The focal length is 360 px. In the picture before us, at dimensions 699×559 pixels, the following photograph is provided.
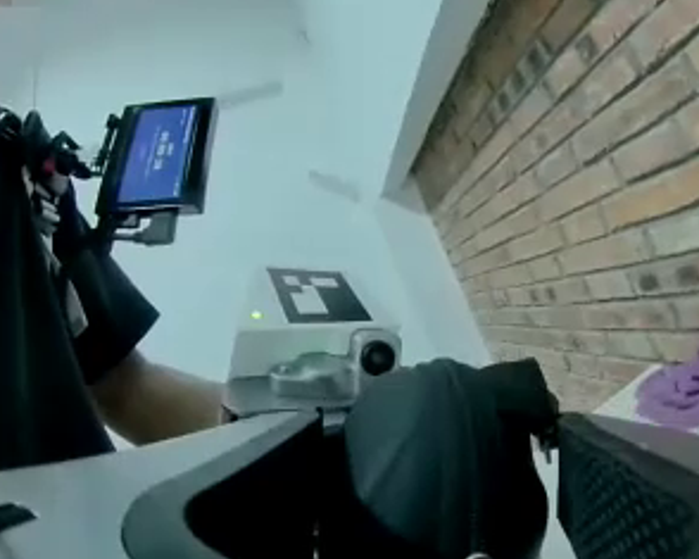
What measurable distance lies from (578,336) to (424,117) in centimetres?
64.6

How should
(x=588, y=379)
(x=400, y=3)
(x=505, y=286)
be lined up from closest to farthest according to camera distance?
(x=400, y=3)
(x=588, y=379)
(x=505, y=286)

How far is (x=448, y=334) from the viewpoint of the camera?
133.3 cm

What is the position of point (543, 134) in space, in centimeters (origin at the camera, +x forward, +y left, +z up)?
(54.1, -34.0, 25.9)

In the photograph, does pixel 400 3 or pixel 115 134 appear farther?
pixel 400 3

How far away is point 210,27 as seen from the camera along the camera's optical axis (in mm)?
1561

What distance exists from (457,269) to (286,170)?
0.84m

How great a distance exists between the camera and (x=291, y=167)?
1528mm

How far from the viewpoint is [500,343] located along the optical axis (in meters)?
1.14

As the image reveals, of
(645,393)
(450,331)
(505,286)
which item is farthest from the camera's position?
(450,331)

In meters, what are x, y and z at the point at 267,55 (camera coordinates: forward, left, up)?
(1.552, 0.435, 1.053)

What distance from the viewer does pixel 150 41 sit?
1556 millimetres

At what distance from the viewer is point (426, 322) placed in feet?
4.42

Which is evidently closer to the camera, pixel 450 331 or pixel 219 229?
pixel 450 331

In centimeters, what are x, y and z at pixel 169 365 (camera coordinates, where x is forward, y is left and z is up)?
(145.6, 74.2, -35.4)

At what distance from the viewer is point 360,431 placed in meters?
0.10

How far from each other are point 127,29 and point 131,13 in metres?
0.12

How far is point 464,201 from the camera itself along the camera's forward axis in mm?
980

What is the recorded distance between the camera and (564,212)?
56.9cm

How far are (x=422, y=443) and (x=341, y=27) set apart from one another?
121.5 centimetres

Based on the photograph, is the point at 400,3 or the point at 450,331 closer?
the point at 400,3

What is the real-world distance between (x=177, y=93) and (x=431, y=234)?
53.29 inches

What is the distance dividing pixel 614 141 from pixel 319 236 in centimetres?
122.3
